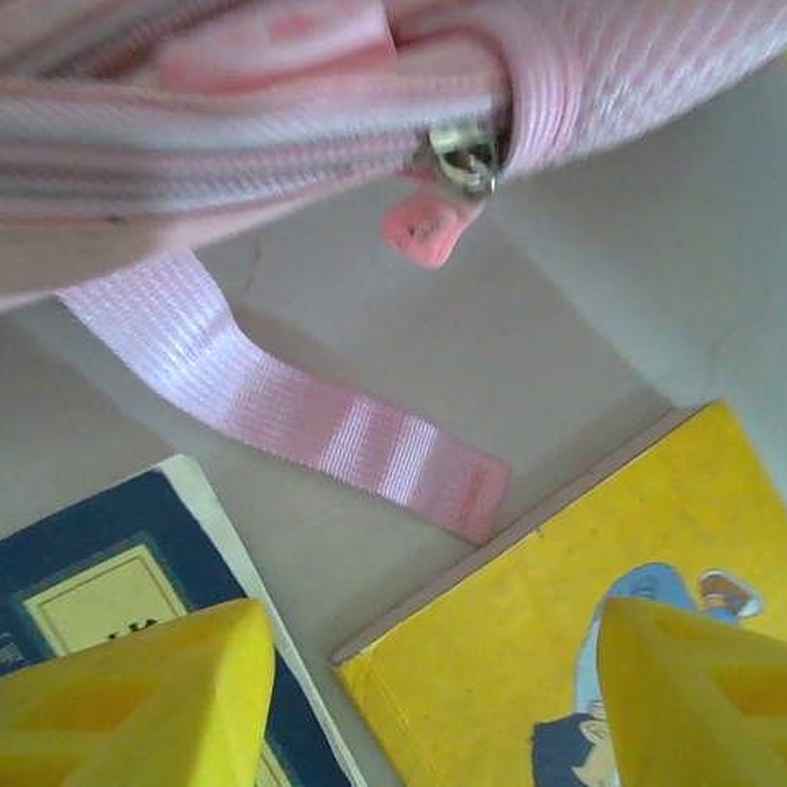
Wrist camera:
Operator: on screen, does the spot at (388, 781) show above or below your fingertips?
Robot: below
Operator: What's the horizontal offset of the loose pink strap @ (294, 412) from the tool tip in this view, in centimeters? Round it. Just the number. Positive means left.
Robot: 4
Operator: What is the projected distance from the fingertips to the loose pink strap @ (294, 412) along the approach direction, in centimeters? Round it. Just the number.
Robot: 10
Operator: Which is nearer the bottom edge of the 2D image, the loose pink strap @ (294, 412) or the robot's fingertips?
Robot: the robot's fingertips
